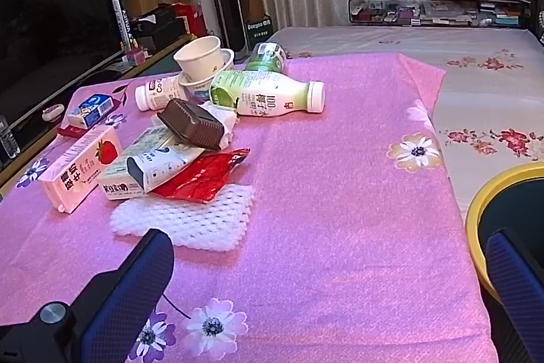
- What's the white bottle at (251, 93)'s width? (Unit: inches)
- The white bottle at (251, 93) is roughly 2.3 inches across.
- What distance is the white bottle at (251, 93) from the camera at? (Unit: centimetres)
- In this image, the depth of the white bottle at (251, 93) is roughly 48.3 centimetres.
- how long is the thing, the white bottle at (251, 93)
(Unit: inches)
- A ruler laid along the white bottle at (251, 93) would read about 6.0 inches.
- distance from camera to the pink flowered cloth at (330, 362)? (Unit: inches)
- Seen from the camera, the pink flowered cloth at (330, 362) lies at a depth of 8.7 inches.
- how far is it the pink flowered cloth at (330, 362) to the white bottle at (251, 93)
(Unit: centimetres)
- The direct distance between the pink flowered cloth at (330, 362) and the white bottle at (251, 93) works out to 34.7 centimetres.
